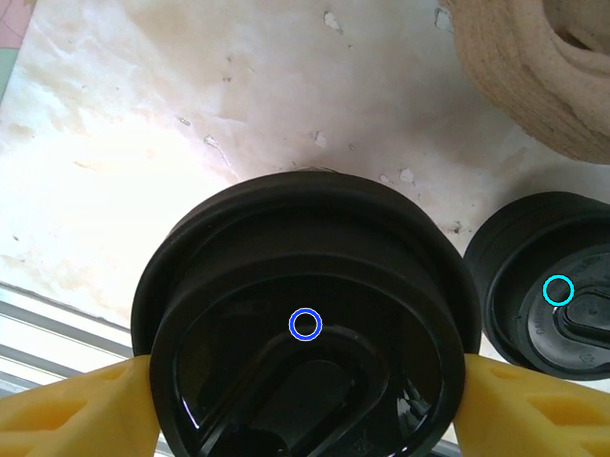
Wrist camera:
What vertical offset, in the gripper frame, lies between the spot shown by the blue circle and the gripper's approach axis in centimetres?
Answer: Up 1.9 centimeters.
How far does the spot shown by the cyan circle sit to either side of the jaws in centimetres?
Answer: Right 10.9 centimeters.
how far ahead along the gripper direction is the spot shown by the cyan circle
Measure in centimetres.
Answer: 6.5 centimeters.
